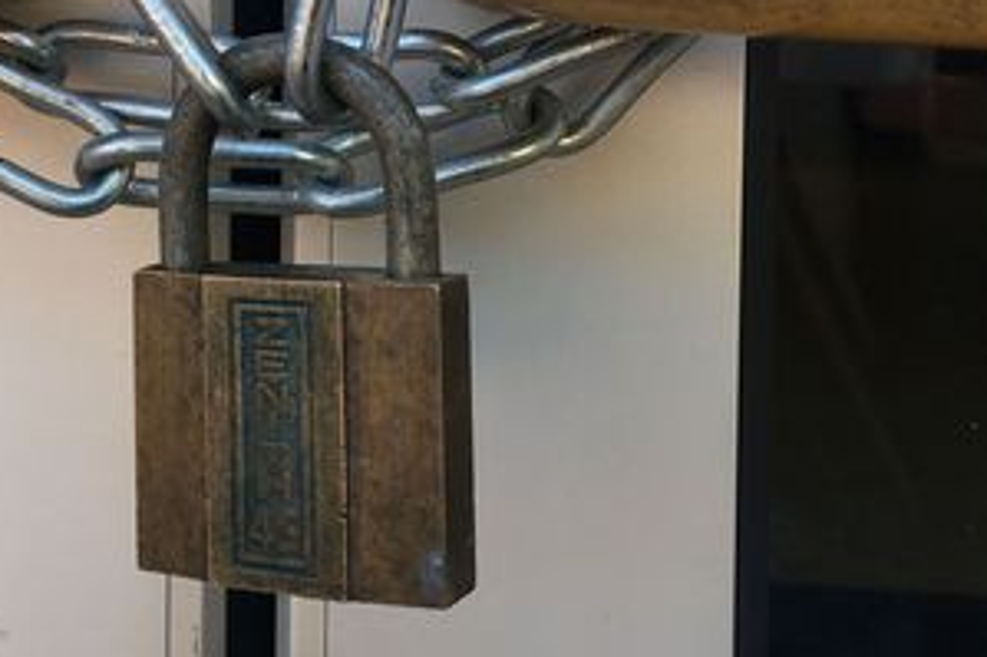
Depth reading at the padlock shackle @ (x=351, y=94) (centimeters)? No need to be exact.

Depth: 42 cm.

How much distance lies between the padlock shackle @ (x=351, y=94) and the point at (x=496, y=325), point to point (centimeters)? No need to be exact.

They're about 11 cm apart.

Is the gap between the camera and the brass padlock @ (x=308, y=384) smaller than 90 cm? (yes/no)

yes

Tell me how much more distant the point at (x=750, y=107) is than the point at (x=787, y=4). I need it in centimeters. No need to be exact.

By about 13 cm.

Checking: how far is the point at (x=576, y=265) from my camera right now (centimeters)? No need to be exact.

Looks like 51 cm.

